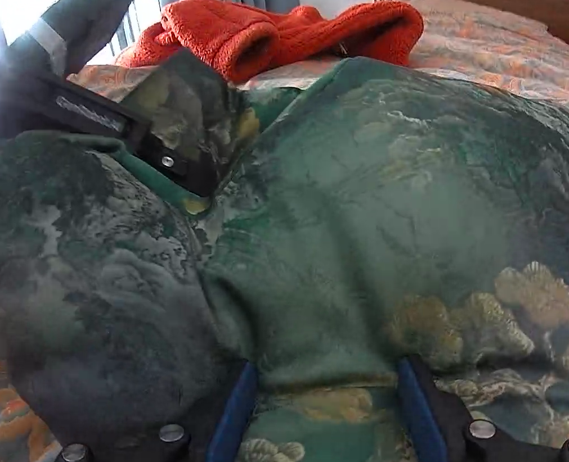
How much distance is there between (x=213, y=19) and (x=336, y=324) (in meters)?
0.578

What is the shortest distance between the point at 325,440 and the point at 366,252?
0.195 ft

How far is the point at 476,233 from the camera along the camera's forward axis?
103 mm

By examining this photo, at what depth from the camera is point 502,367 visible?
0.088 meters

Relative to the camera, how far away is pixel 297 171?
135mm

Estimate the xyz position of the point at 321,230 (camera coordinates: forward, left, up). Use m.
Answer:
(0.117, -0.013, 0.000)

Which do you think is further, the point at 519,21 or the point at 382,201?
the point at 519,21

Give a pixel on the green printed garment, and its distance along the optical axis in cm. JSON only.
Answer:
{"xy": [388, 200], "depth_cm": 11.5}

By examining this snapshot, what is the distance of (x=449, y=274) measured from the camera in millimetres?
100

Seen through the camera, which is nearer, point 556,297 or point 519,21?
point 556,297

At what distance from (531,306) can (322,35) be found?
571mm

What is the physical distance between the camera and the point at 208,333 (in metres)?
0.101

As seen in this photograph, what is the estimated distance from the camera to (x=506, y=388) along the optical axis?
83 millimetres

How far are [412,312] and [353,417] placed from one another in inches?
1.46

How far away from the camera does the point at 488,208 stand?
0.107 metres

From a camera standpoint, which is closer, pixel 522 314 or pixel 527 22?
pixel 522 314

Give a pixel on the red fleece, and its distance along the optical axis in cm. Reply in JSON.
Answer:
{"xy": [285, 31], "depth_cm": 53.5}

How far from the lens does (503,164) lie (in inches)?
4.55

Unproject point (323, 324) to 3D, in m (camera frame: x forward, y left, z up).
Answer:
(0.103, -0.012, -0.029)
